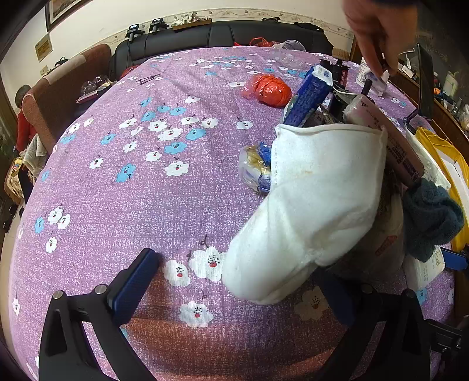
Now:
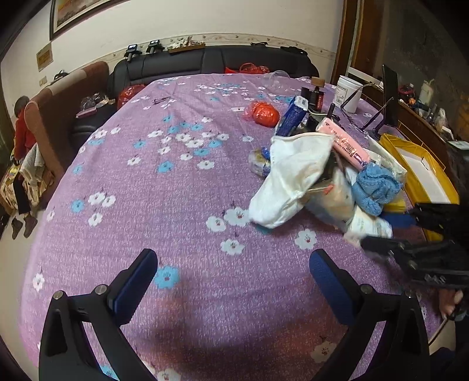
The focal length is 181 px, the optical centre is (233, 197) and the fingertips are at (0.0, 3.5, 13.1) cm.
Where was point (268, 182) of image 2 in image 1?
[262, 218]
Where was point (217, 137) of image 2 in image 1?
[201, 123]
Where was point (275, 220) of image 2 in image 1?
[262, 298]
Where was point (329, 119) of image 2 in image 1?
[366, 98]
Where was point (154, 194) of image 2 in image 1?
[107, 216]
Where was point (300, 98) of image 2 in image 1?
[320, 68]
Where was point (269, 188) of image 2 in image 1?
[261, 232]
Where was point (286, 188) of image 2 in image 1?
[293, 239]
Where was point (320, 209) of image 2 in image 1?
[350, 267]
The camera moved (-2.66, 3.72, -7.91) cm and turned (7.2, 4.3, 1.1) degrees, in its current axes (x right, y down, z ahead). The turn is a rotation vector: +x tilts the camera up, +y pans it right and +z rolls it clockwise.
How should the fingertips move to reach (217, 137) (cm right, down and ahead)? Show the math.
Same point in image 1: (201, 123)
Lens distortion: small
Without the rotation = (201, 123) rotated by (-7.2, -4.3, -1.1) degrees = (187, 148)
Disparity in x = 187 - 217 = -30 px
Pixels from centre = 187 - 233 = -46 px
Depth = (focal length * move right - pixels from centre * move ahead) / disparity = (181 * (-2.66) - (-46) * (-7.91)) / (-30) = (-481.46 - 363.86) / (-30) = -845.32 / (-30) = 28.2 cm
Right of the camera ≈ -2.6 cm
Down from the camera ≈ -9.8 cm
Offset = (right, down, depth) - fingertips = (-2.6, -9.8, 28.2) - (0.0, 3.5, 13.1) = (-2.6, -13.3, 15.1) cm
If I closed now, would that point be between the fingertips? no
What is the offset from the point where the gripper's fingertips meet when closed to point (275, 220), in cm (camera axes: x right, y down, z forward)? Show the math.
Same point in image 1: (262, 298)
Lens distortion: large, but it mostly cancels out here
Without the rotation = (262, 298) rotated by (-7.2, -4.3, -1.1) degrees = (252, 328)
Disparity in y = 328 - 220 = 108 px
Pixels from centre = 328 - 197 = 131 px
Depth = (focal length * move down - pixels from centre * move ahead) / disparity = (181 * 3.72 - 131 * (-7.91)) / 108 = (673.32 - (-1036.21)) / 108 = 1709.53 / 108 = 15.8 cm
Right of the camera = (x - centre x) * depth / focal length = (275 - 233) * 15.8 / 181 = 3.7 cm
Down from the camera = (y - centre y) * depth / focal length = (220 - 197) * 15.8 / 181 = 2.0 cm
Offset = (right, down, depth) - fingertips = (3.7, 2.0, 15.8) - (0.0, 3.5, 13.1) = (3.7, -1.5, 2.7) cm
If I closed now, would that point be between the fingertips? no
